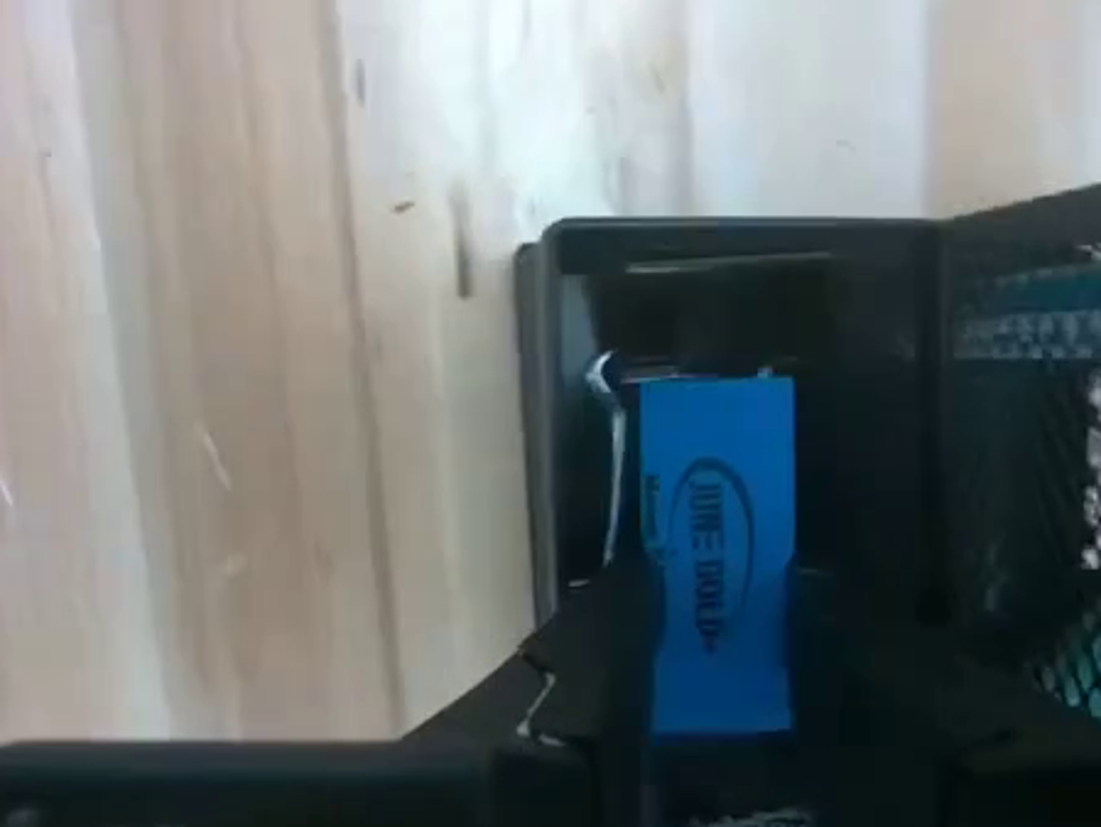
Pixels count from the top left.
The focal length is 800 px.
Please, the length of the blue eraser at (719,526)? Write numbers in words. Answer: Two inches.
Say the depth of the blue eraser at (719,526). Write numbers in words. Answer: Four inches.
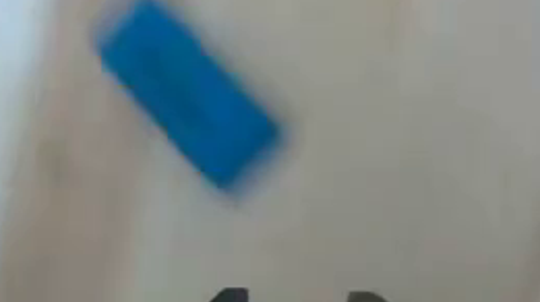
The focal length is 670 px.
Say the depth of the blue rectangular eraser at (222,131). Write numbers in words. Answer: Six inches.
